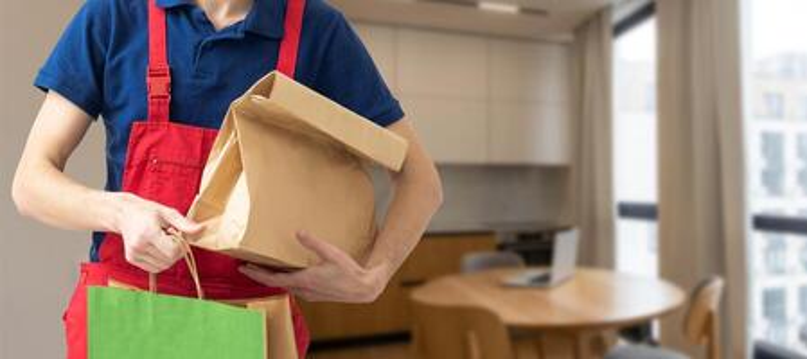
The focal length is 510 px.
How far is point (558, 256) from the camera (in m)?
2.475
